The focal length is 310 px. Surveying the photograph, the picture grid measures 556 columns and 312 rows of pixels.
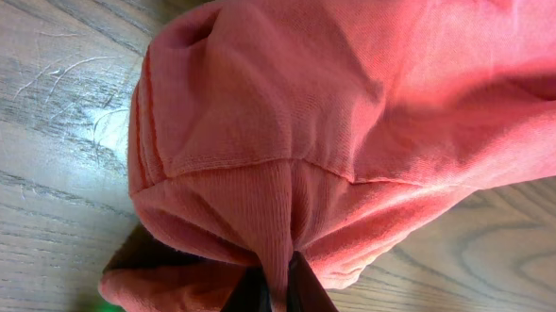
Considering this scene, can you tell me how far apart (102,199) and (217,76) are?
9.7cm

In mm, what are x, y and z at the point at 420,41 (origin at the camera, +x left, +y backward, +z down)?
(-73, -156, -59)

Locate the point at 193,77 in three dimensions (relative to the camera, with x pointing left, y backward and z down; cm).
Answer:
(3.2, -11.4, -2.9)

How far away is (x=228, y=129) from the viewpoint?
0.10 m

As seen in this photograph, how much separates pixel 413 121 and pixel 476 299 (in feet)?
0.82

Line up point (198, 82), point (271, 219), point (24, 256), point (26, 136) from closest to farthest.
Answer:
point (271, 219), point (198, 82), point (26, 136), point (24, 256)

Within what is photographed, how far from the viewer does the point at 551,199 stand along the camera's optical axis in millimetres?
272

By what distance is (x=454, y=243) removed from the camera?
25.8 cm

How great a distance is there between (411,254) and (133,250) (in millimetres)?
206

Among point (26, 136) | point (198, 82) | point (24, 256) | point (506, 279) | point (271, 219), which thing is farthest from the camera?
point (506, 279)

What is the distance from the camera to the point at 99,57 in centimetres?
13.0

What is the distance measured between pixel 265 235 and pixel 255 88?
4.9 centimetres

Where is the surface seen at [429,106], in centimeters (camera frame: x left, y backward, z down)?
(-8.6, -17.3, -2.8)

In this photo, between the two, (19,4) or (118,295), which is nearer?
(19,4)

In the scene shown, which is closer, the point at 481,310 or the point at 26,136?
the point at 26,136

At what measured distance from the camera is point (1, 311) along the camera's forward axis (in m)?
0.17

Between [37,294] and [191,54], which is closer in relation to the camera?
[191,54]

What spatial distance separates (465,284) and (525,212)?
0.280ft

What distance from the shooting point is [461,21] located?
0.524 feet

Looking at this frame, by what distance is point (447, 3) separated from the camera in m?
0.15

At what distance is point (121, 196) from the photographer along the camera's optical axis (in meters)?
0.16

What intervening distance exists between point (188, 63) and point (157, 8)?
0.04 m

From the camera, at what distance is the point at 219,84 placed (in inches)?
4.28
